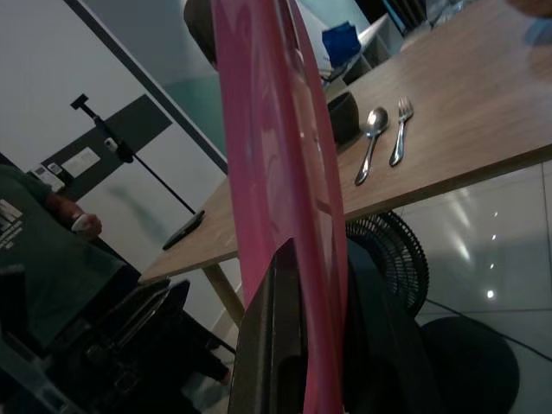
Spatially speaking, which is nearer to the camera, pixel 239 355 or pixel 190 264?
pixel 239 355

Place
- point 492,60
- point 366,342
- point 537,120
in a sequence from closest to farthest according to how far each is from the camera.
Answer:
point 366,342, point 537,120, point 492,60

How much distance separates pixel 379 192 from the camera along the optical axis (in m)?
0.426

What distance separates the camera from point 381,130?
1.798 feet

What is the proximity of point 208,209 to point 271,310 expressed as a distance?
973 millimetres

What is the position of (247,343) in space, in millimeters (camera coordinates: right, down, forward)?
(-6, 27, 70)

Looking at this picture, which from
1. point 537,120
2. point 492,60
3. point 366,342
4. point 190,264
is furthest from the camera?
point 190,264

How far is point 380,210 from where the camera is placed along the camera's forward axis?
0.415 meters

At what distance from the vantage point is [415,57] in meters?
0.739

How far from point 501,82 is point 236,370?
1.599 ft

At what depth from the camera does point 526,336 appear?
0.916 metres

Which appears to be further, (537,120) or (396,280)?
(396,280)

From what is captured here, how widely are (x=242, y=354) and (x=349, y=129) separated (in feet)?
1.829

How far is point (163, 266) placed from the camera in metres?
0.785

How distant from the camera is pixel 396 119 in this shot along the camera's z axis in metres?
0.550

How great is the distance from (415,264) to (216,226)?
0.434 m

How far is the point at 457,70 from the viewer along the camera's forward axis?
0.537 meters

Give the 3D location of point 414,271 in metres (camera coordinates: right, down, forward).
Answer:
(0.286, 0.133, 0.725)

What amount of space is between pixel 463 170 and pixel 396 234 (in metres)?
0.416

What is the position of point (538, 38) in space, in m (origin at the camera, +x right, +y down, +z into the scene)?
(0.329, -0.211, 0.440)

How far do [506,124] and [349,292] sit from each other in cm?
36.7

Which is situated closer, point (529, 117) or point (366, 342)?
point (366, 342)

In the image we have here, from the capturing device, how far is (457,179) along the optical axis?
34.9 cm
